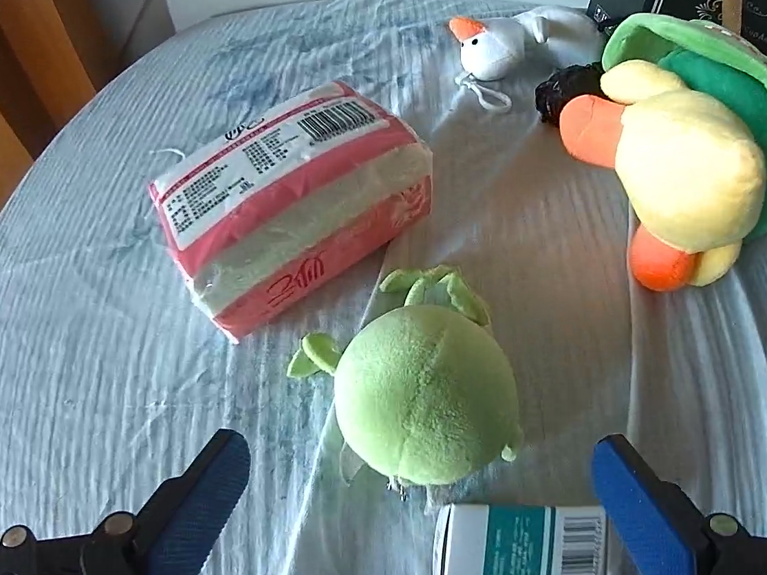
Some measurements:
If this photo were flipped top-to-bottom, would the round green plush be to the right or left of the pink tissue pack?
Right
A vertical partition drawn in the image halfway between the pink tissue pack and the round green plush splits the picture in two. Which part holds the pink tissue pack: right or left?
Left
